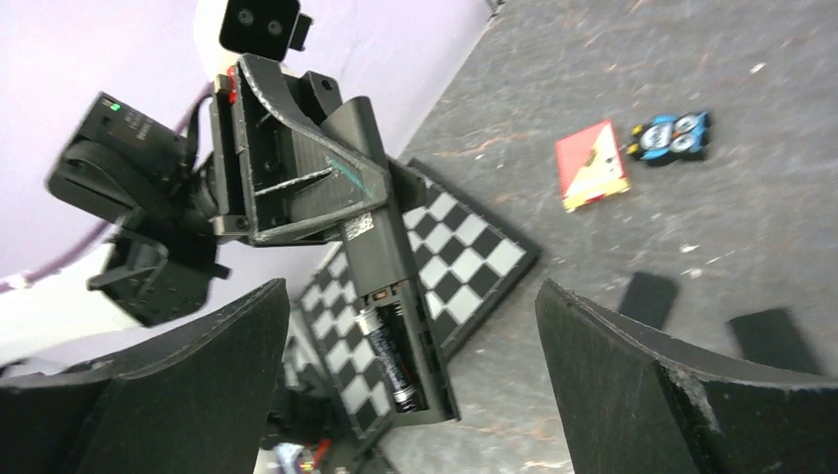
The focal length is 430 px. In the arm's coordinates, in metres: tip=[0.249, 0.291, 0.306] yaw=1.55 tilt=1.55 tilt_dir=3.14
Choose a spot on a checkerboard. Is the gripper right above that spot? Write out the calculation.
Checkerboard: pixel (475, 256)
Spot straight below the gripper: (655, 438)
Offset right in the image ≈ -0.128 m
Offset up in the image ≈ 0.216 m
Image right, in the arm's axes = (cos(yaw), sin(yaw)) = (cos(1.55), sin(1.55)) = (0.021, 1.000)
Image up, in the arm's axes = (-sin(yaw), cos(yaw)) = (-1.000, 0.021)
Move = offset right * image right + offset up * image up = -0.128 * (0.021, 1.000) + 0.216 * (-1.000, 0.021) = (-0.219, -0.123) m
New position = tip + move = (0.249, 0.291) + (-0.219, -0.123) = (0.030, 0.168) m
Distance to move = sqrt((-0.219)^2 + (-0.123)^2) = 0.251 m
Lined up (within 0.02 m)? 0.251 >= 0.02, so no
